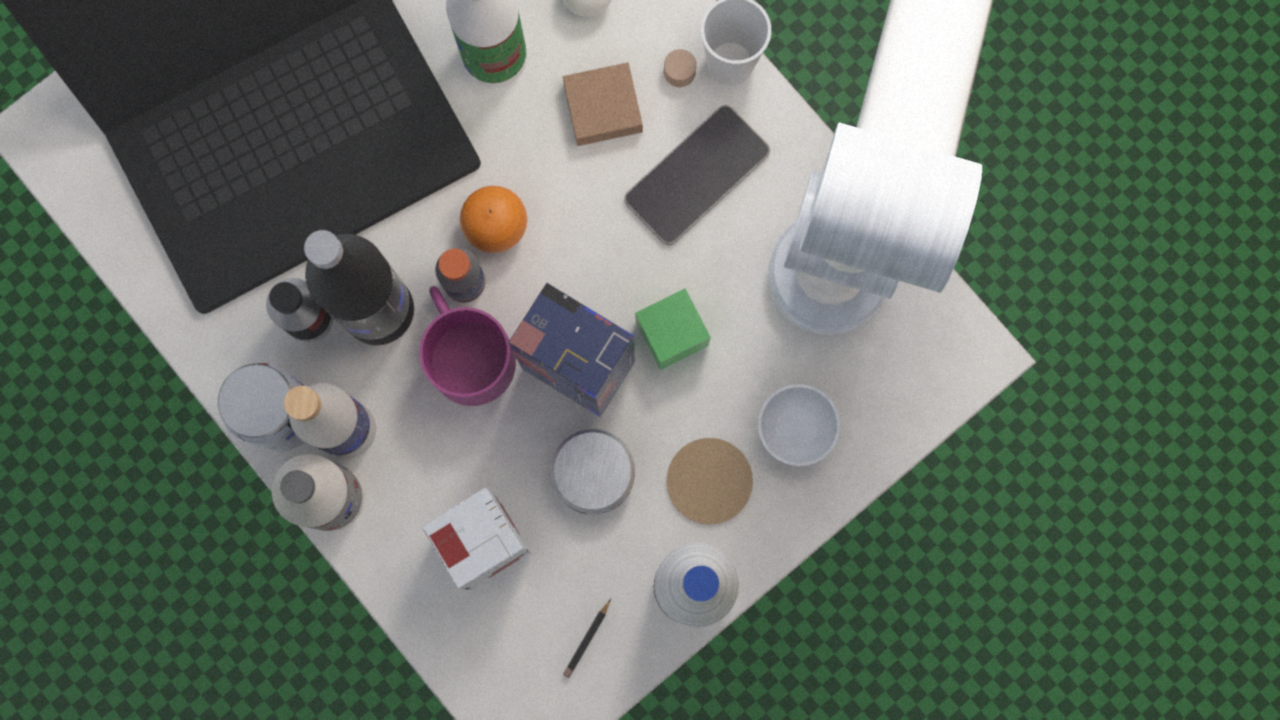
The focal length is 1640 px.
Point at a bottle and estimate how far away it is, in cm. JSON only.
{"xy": [330, 420], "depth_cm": 151.8}
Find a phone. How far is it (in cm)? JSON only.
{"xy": [697, 175], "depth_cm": 171.8}
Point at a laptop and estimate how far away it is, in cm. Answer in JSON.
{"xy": [255, 122], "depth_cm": 172.3}
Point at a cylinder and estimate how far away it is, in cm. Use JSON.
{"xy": [680, 68], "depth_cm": 171.9}
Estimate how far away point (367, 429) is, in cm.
163.7
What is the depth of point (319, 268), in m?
1.44
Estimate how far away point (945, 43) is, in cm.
116.8
